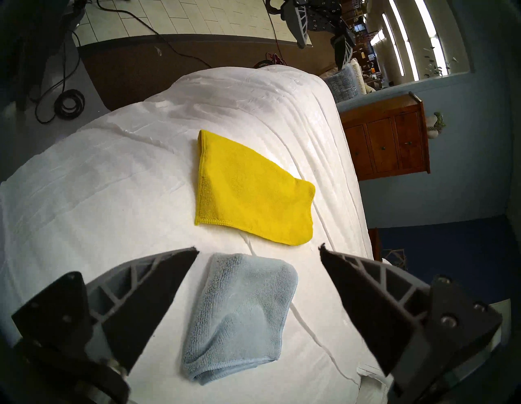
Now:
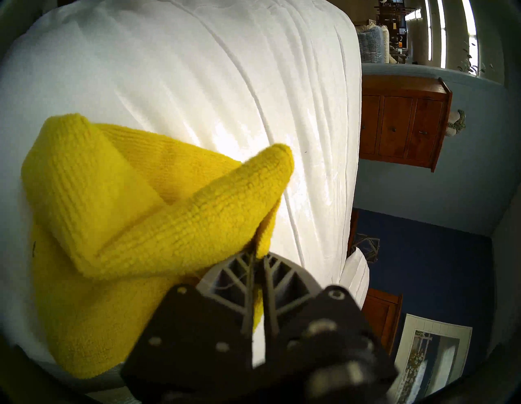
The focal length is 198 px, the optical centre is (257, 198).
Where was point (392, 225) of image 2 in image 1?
[412, 234]
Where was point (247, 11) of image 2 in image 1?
[271, 106]
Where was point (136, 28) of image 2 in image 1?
[236, 124]
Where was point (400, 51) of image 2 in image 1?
[374, 76]
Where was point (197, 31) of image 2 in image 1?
[257, 122]
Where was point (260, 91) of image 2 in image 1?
[286, 143]
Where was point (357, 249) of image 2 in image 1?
[384, 260]
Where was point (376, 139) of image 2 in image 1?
[370, 160]
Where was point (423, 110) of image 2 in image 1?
[402, 124]
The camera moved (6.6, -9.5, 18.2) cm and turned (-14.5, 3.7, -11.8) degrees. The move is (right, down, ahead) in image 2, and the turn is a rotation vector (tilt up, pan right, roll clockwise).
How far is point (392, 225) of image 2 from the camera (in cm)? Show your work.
Match in image 1: (412, 234)
Lens distortion: too large to triangulate
Depth ≈ 222.9 cm
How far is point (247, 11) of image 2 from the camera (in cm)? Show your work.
Match in image 1: (271, 106)
Lens distortion: too large to triangulate
Depth ≈ 17.9 cm
